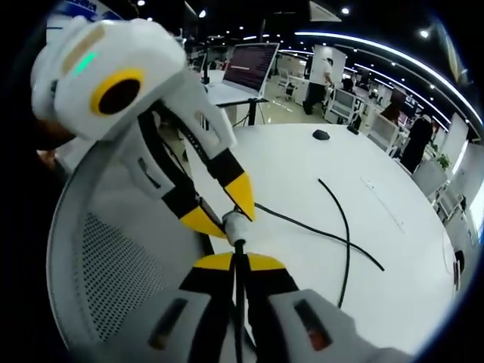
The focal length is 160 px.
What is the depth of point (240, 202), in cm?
12.4
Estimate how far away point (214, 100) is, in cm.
49.6
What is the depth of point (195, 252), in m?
0.27
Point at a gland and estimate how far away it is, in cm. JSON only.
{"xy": [234, 224], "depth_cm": 12.4}
